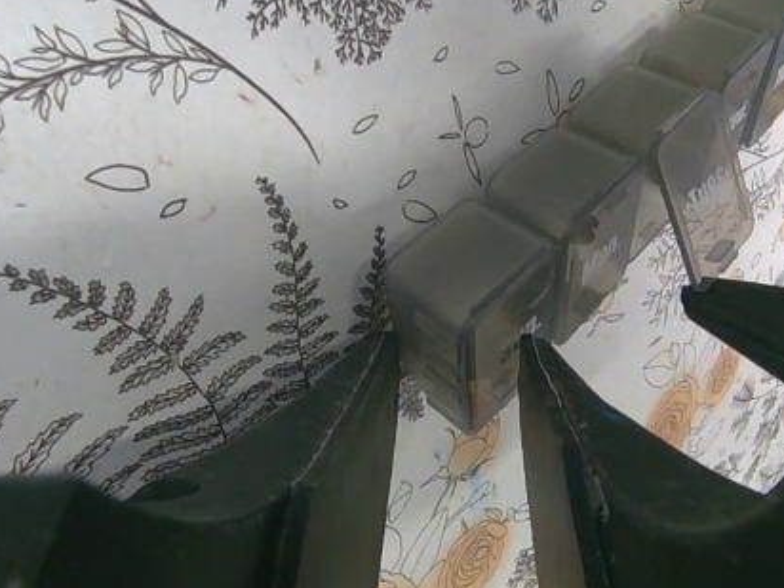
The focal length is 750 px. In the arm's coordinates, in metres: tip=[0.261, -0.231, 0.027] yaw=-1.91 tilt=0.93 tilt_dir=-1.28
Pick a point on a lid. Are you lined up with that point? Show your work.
Lid: pixel (699, 174)
Spot straight below the gripper: (455, 352)
Gap right in the image ~ 0.065 m
Gap up in the image ~ 0.026 m
Image right, in the arm's axes = (cos(yaw), sin(yaw)) = (cos(-1.91), sin(-1.91)) = (-0.333, -0.943)
Image up, in the arm's axes = (-sin(yaw), cos(yaw)) = (0.943, -0.333)
Move = gap right * image right + gap up * image up = 0.065 * (-0.333, -0.943) + 0.026 * (0.943, -0.333) = (0.003, -0.070) m
New position = tip + move = (0.261, -0.231) + (0.003, -0.070) = (0.264, -0.301) m
Distance to move = sqrt(0.003**2 + (-0.070)**2) = 0.070 m
Lined up (within 0.02 m)? 0.070 >= 0.02, so no
